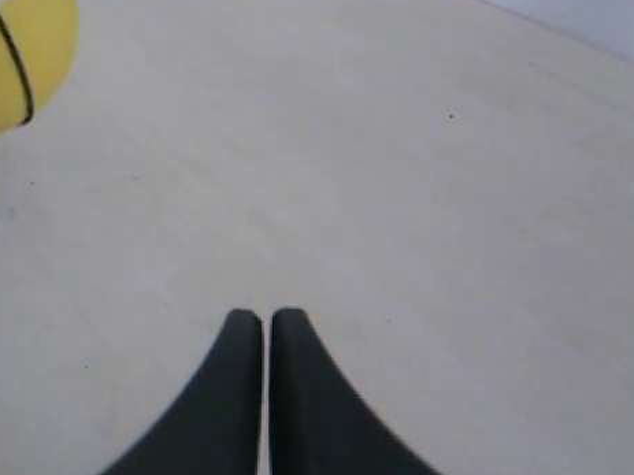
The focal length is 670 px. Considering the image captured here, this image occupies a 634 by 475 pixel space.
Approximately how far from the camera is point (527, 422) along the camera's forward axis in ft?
0.858

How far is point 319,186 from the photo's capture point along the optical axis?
0.364m

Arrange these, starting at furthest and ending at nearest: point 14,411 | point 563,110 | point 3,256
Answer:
1. point 563,110
2. point 3,256
3. point 14,411

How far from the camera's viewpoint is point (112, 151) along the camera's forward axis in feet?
1.259

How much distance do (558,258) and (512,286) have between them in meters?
0.031

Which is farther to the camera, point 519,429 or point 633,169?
point 633,169

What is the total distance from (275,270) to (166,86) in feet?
0.614

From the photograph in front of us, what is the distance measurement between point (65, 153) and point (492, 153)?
0.245 m

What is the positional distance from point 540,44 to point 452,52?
0.210 ft

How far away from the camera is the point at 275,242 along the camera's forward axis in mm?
330

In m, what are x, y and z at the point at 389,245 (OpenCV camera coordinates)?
(0.035, 0.004, 0.331)

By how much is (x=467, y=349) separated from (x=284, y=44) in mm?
286

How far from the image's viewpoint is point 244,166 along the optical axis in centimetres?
37.6

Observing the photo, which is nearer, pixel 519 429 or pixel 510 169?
pixel 519 429

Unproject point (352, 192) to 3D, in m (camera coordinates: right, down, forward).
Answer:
(0.019, -0.024, 0.360)

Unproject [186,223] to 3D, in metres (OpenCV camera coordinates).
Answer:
(-0.066, -0.007, 0.340)

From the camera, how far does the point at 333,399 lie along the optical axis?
0.088 meters

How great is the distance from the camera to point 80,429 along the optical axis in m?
0.255

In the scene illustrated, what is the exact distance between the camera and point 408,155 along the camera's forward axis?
0.385m

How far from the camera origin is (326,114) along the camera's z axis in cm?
41.6

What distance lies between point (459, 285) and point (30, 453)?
0.188 m

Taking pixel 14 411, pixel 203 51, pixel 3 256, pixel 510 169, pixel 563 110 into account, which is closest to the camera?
pixel 14 411

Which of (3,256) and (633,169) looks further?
(633,169)
